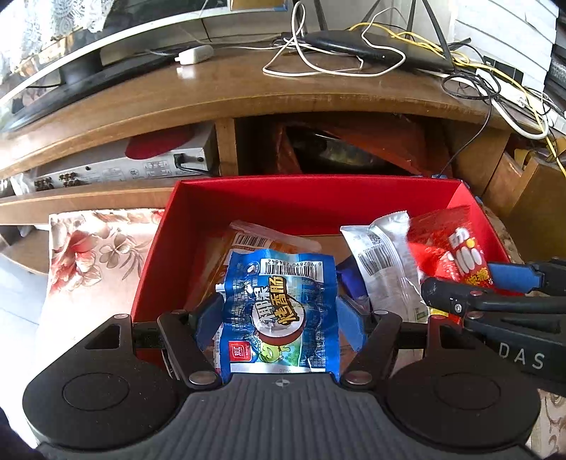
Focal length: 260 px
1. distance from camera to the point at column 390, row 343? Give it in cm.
7.6 cm
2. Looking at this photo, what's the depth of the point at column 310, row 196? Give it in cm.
23.4 cm
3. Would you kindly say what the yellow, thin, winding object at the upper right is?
A yellow cable.
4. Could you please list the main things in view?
In view are a red box holding several packets, a black gripper, a wooden shelf with cables, a grey electronic device and a floral cloth.
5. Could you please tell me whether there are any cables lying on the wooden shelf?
Yes, several cables are lying on the wooden shelf.
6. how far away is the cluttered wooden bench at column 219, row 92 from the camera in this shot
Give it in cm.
21.2 cm
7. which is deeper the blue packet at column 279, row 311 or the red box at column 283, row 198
the red box
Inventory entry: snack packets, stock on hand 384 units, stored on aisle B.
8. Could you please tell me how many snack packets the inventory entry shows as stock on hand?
384 units.
